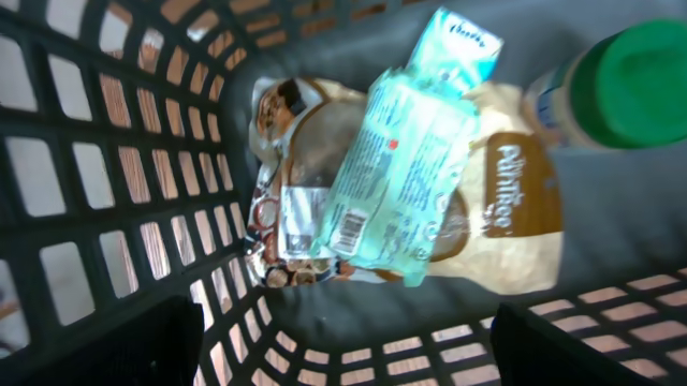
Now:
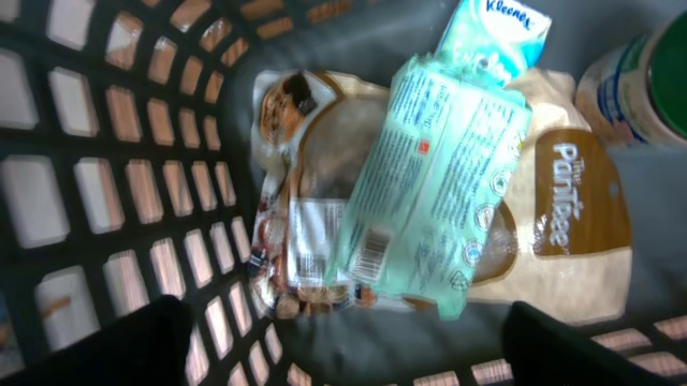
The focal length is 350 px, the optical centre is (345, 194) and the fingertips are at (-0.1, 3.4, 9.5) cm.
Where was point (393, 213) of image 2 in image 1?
[367, 198]
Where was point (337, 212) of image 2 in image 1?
[321, 198]
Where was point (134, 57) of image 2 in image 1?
[157, 63]
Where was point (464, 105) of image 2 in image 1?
[425, 112]
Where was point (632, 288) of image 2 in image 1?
[563, 266]
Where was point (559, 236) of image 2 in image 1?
[503, 220]
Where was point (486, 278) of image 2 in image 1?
[445, 255]
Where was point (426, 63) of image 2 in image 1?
[397, 76]
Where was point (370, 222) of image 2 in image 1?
[349, 206]
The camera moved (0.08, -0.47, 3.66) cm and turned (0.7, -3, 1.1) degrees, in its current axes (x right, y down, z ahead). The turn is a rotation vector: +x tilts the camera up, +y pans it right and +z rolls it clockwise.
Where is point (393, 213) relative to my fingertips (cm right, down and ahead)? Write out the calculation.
Same point in image 1: (367, 198)
Lens distortion: small
Corrected for the turn = (367, 198) rotated by (-0.7, 3, -1.1) degrees = (386, 202)
Disparity in y = 202 − 213 = -11 px
Pixels from centre = 202 − 194 = 8 px
Depth = (focal length × move down − pixels from centre × move ahead) ÷ disparity = (350 × (-0.47) − 8 × 3.66) ÷ (-11) = (-164.5 − 29.28) ÷ (-11) = -193.78 ÷ (-11) = 17.6 cm
Right of the camera = (x − centre x) × depth ÷ focal length = (393 − 345) × 17.6 ÷ 350 = 2.4 cm
Down from the camera = (y − centre y) × depth ÷ focal length = (213 − 194) × 17.6 ÷ 350 = 1.0 cm
From the fingertips = (right, down, depth) − fingertips = (2.4, 1.0, 17.6) − (-0.1, 3.4, 9.5) = (2.5, -2.4, 8.1) cm
Would the fingertips close on that exact spot? no
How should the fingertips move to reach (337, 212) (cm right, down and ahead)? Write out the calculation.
Same point in image 1: (321, 198)
Lens distortion: small
Corrected for the turn = (321, 198) rotated by (-0.7, 3, -1.1) degrees = (339, 203)
Disparity in y = 203 − 212 = -9 px, too small to triangulate
Depth ≈ 18.6 cm
Right of the camera = (x − centre x) × depth ÷ focal length = (337 − 345) × 18.6 ÷ 350 = -0.4 cm
Down from the camera = (y − centre y) × depth ÷ focal length = (212 − 194) × 18.6 ÷ 350 = 1.0 cm
From the fingertips = (right, down, depth) − fingertips = (-0.4, 1.0, 18.6) − (-0.1, 3.4, 9.5) = (-0.3, -2.4, 9.1) cm
Would the fingertips close on that exact spot? no
